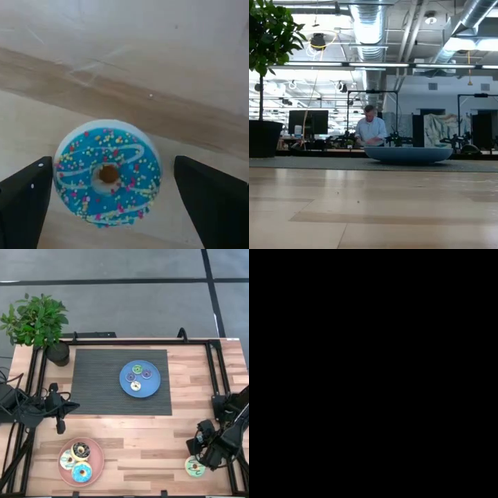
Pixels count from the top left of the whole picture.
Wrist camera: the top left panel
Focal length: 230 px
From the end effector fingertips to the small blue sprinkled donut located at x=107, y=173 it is 1.4 cm.
